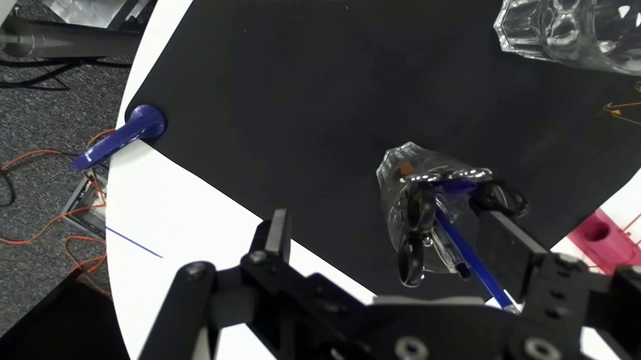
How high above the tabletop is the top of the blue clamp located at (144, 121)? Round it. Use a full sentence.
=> The top of the blue clamp located at (144, 121) is 3 cm above the tabletop.
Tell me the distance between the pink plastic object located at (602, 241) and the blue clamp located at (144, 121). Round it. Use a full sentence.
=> Going straight from the pink plastic object located at (602, 241) to the blue clamp located at (144, 121) covers 46 cm.
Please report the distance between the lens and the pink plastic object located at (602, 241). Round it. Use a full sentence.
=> The pink plastic object located at (602, 241) appears at a camera distance of 35 cm.
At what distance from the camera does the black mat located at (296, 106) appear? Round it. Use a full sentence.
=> Looking through the camera, the black mat located at (296, 106) is about 32 cm away.
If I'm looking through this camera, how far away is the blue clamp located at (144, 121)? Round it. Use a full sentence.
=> The blue clamp located at (144, 121) is at a depth of 30 cm.
